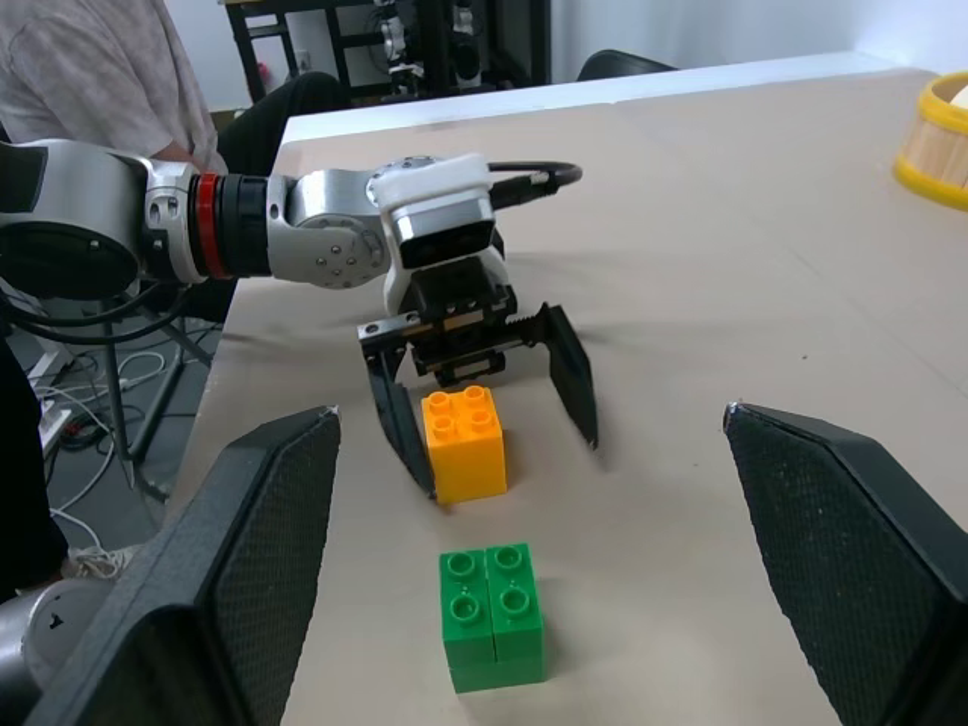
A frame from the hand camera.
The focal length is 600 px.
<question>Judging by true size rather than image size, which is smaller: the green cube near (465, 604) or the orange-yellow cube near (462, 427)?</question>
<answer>The green cube</answer>
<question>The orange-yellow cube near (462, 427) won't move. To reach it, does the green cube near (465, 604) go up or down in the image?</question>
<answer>Up</answer>
